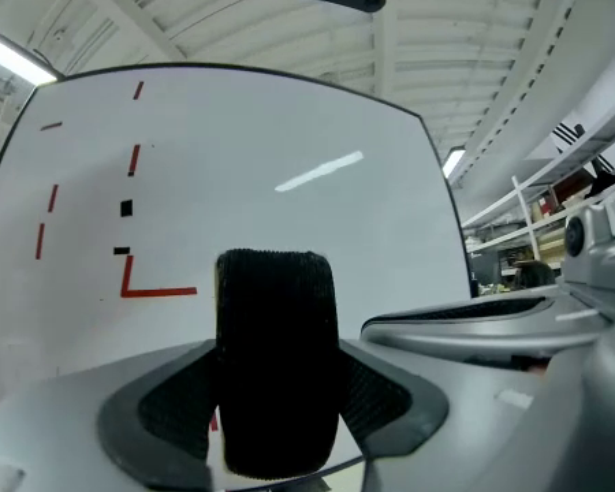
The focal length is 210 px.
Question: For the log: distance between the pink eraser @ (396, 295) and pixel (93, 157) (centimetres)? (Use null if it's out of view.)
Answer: null

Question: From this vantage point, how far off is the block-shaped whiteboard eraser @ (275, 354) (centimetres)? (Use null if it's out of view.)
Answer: 9.3cm.

